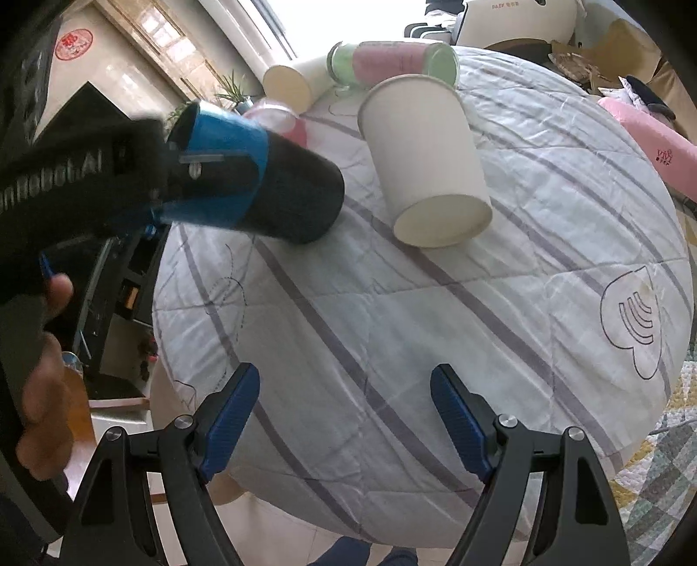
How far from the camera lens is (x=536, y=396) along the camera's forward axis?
0.323 ft

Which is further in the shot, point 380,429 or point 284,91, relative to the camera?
point 284,91

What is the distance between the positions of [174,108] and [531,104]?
2.256 metres

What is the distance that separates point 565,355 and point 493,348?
0.042 meters

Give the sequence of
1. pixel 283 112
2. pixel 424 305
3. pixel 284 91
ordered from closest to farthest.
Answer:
1. pixel 424 305
2. pixel 283 112
3. pixel 284 91

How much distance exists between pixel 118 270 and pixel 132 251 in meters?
0.127

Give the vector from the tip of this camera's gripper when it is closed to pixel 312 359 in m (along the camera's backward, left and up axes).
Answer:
(-0.018, 0.019, 0.002)

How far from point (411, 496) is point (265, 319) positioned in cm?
13.5

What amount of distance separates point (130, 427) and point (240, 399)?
166.6 cm

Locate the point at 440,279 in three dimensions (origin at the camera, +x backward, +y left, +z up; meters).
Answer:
(-0.138, -0.052, 0.010)

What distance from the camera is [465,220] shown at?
0.119 m

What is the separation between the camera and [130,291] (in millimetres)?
1130

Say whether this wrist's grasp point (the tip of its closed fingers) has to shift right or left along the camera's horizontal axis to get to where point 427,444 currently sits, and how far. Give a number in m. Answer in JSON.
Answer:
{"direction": "right", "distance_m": 0.038}

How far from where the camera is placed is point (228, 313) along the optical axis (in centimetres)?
18.2

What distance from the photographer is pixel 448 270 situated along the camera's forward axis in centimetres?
13.9

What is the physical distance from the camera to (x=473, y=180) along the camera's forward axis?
0.339 feet

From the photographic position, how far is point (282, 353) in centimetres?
15.5

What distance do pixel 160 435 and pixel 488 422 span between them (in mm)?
107

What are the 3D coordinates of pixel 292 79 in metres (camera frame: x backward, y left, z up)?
(-0.211, 0.055, 0.232)

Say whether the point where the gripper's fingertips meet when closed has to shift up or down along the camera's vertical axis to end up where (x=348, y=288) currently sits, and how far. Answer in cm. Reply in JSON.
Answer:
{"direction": "up", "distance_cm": 4.2}

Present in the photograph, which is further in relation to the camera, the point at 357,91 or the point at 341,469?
the point at 357,91

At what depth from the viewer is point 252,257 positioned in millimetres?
194

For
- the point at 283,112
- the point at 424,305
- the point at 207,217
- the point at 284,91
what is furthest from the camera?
the point at 284,91

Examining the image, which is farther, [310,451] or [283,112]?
[283,112]

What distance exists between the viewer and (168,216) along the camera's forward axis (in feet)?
0.317

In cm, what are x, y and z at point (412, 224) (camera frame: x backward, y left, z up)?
(-12.3, -3.3, 3.6)

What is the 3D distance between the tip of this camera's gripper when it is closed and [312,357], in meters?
0.026
